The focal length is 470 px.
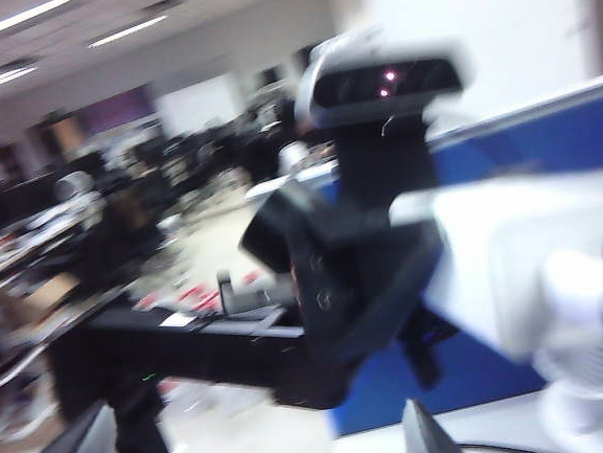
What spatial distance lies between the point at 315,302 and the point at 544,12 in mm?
1691

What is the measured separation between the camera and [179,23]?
14.629 feet

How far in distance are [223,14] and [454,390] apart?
14.382 ft

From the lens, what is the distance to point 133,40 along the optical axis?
4.524 metres

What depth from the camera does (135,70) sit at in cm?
459.1

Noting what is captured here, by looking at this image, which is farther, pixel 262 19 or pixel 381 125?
pixel 262 19

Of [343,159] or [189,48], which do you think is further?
[189,48]

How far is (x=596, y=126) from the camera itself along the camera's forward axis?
1.969 feet

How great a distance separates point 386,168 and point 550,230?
11.7cm

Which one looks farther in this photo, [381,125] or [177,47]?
[177,47]

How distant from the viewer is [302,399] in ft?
0.997

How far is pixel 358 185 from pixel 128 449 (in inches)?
14.25

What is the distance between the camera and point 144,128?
4.545m

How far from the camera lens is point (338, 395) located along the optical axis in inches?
11.71

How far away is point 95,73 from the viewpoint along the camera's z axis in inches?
181.34

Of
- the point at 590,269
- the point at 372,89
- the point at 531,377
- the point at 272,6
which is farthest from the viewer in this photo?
the point at 272,6

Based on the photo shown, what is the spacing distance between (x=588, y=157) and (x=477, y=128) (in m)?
0.151

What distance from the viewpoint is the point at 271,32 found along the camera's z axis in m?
4.410

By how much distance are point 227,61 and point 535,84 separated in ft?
11.406

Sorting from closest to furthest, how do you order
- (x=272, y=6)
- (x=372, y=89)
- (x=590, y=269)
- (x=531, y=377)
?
(x=590, y=269)
(x=372, y=89)
(x=531, y=377)
(x=272, y=6)

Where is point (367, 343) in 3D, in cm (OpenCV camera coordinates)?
(2.3, 4.1, 16.7)

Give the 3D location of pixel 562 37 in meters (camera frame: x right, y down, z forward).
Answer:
(0.836, -0.606, 1.515)

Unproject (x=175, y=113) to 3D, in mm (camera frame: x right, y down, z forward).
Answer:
(-1196, -1069, 4497)
